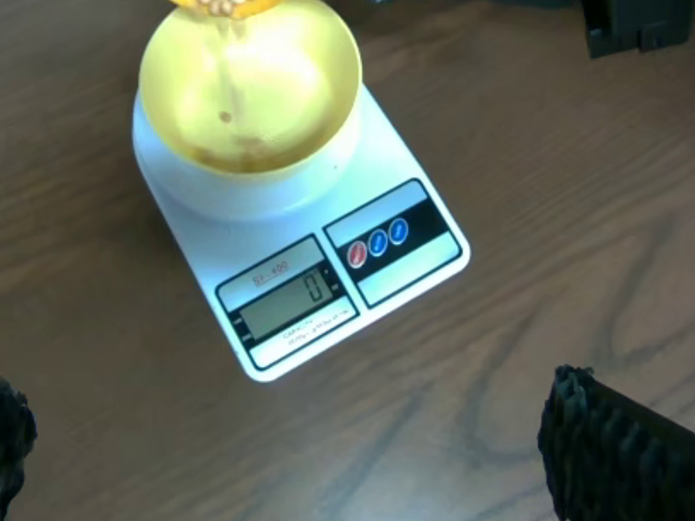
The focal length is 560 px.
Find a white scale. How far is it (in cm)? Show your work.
Location: (320, 246)
Edges: (184, 250), (396, 133)
Size in pixels = sqrt((396 - 184)^2 + (250 - 133)^2) = 242 px
Actual size ≈ 15.0 cm
Depth = focal length * actual size / size in pixels = 560 * 15.0 / 242 = 34.7 cm
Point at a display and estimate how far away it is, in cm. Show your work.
Location: (304, 292)
Edges: (246, 325), (325, 281)
Size in pixels = sqrt((325 - 246)^2 + (325 - 281)^2) = 90 px
Actual size ≈ 5.3 cm
Depth = focal length * actual size / size in pixels = 560 * 5.3 / 90 = 33.0 cm
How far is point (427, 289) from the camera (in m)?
0.34
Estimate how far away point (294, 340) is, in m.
0.32
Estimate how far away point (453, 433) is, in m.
0.31
